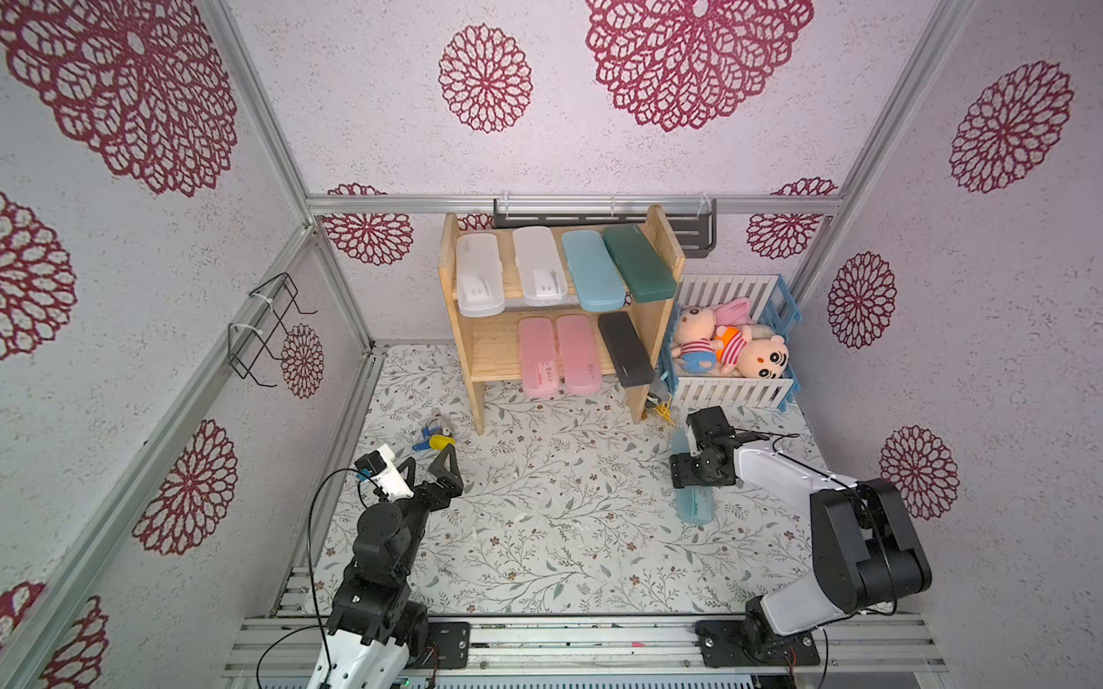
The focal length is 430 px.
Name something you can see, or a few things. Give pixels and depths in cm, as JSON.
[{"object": "black pencil case", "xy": [629, 359], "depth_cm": 89.0}, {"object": "orange shirt plush doll", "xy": [737, 352], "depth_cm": 105.2}, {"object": "pink plush doll", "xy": [698, 344], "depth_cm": 106.2}, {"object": "blue white toy crib", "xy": [774, 307], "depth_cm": 117.8}, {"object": "wooden two-tier shelf", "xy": [658, 228], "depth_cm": 78.5}, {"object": "teal pencil case on top", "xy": [598, 283], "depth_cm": 70.8}]
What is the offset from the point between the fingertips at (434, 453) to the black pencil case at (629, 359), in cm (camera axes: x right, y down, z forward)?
37.1, -17.2, 13.6
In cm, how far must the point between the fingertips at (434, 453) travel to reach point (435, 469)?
10.2
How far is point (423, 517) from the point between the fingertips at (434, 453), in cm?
12.8
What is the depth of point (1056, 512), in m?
0.58
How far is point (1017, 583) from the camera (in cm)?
62.3
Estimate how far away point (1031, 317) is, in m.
0.61
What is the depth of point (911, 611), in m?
0.80
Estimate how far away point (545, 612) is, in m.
0.80
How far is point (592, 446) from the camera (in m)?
1.02
